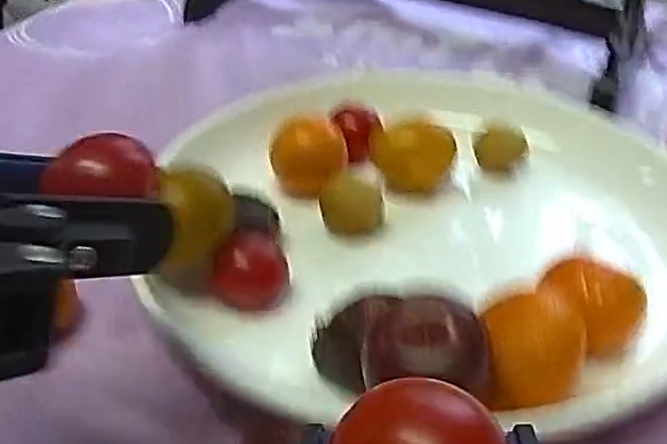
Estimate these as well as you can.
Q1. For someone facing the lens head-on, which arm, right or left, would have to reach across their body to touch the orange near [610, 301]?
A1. Right

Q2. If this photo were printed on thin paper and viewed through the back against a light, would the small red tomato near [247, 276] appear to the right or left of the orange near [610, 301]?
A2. Right

